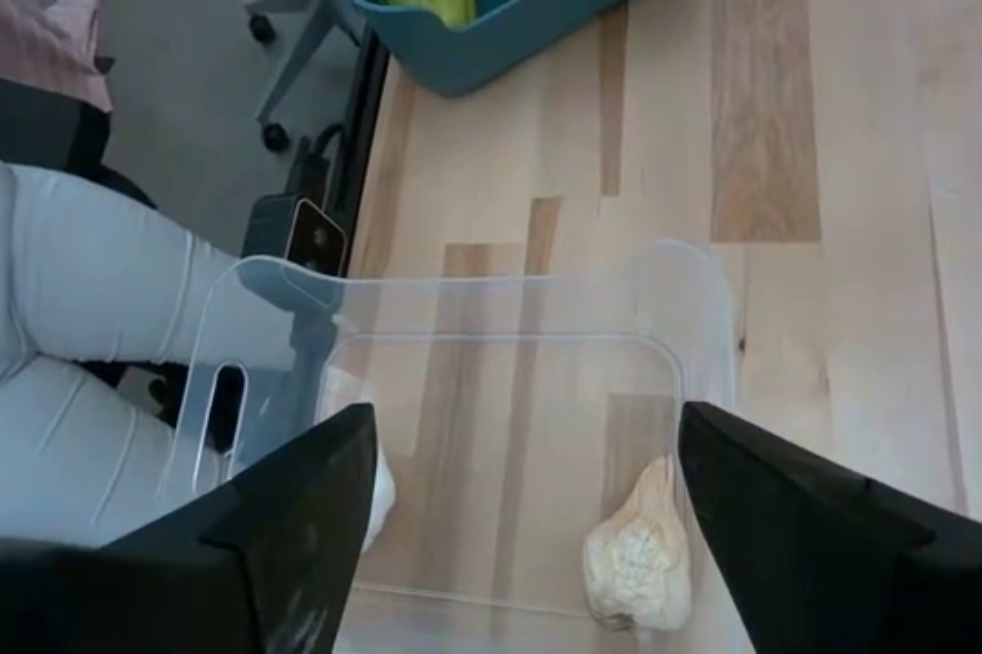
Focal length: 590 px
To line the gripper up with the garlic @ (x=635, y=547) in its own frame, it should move 5.0 centimeters right and 9.8 centimeters down.
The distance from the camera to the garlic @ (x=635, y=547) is 22.2 centimeters.
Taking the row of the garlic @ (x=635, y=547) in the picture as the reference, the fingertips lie above it.
